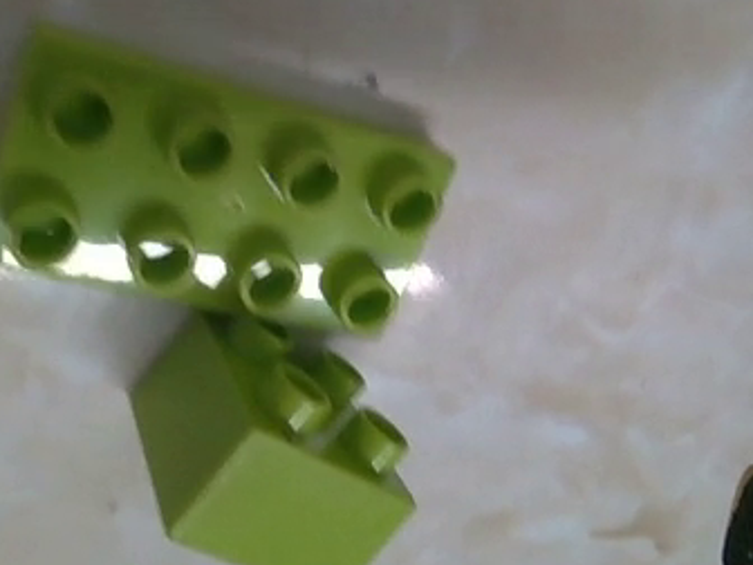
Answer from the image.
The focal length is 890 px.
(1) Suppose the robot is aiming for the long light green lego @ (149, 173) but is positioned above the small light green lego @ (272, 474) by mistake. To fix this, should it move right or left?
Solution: left
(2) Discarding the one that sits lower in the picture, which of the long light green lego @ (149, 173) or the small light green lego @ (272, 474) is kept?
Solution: the long light green lego
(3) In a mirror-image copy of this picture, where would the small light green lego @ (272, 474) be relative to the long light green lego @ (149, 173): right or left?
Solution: left
